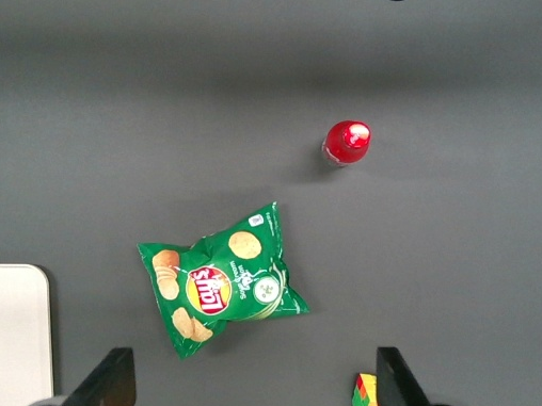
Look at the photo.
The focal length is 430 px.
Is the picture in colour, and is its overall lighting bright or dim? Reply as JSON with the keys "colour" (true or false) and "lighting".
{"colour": true, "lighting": "dim"}

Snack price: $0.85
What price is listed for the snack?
$0.85

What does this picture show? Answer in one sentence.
A green Lay's chip bag and a small red bottle-like object lie on a plain grey surface, with dark gripper fingers at the bottom edge.

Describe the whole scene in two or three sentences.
A mostly bare grey surface holds a green Lay's bag near the middle and a shiny red bottle-like item above and to the right of it. A white object with a rounded corner enters at the lower left, and two dark gripper fingers reach in from the bottom. Beside the right finger is a small, partly hidden object with red, yellow and green parts.

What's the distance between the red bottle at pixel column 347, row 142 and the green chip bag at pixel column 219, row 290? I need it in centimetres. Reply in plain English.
They're about 23.4 cm apart.

